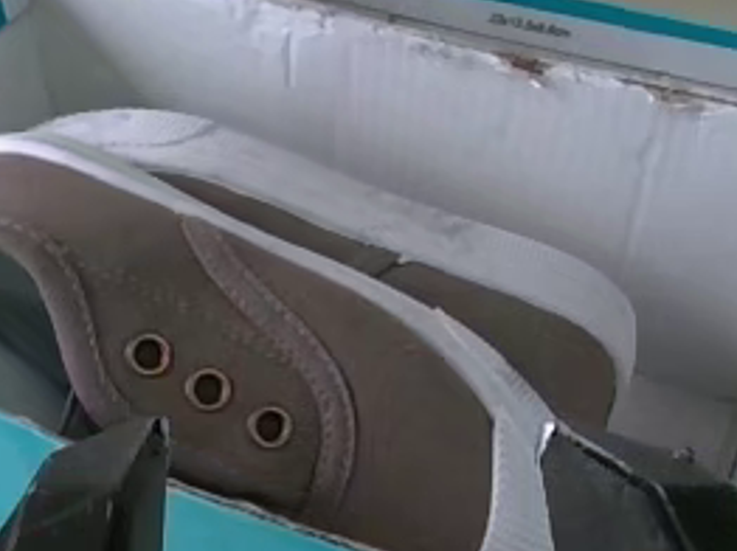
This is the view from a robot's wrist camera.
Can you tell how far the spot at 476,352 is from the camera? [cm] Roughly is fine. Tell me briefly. The camera sees the spot at 476,352 at a depth of 20 centimetres.
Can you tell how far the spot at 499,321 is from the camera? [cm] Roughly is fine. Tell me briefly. The camera sees the spot at 499,321 at a depth of 23 centimetres.
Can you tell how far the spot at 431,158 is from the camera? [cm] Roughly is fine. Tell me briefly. The camera sees the spot at 431,158 at a depth of 26 centimetres.
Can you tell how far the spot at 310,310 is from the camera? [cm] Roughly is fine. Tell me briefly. The camera sees the spot at 310,310 at a depth of 20 centimetres.
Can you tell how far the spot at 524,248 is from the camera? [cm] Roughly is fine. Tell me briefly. The camera sees the spot at 524,248 at a depth of 24 centimetres.
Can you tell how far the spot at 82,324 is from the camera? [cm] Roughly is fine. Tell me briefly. The camera sees the spot at 82,324 at a depth of 20 centimetres.
